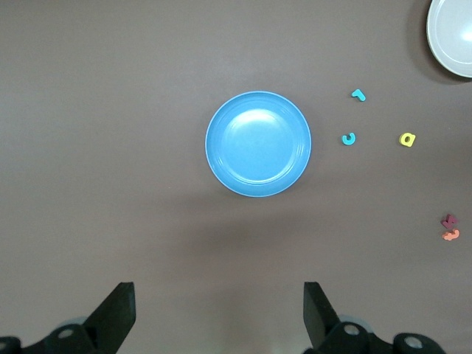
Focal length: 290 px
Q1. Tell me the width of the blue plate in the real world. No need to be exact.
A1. About 195 mm

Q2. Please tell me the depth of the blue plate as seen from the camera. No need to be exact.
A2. About 548 mm

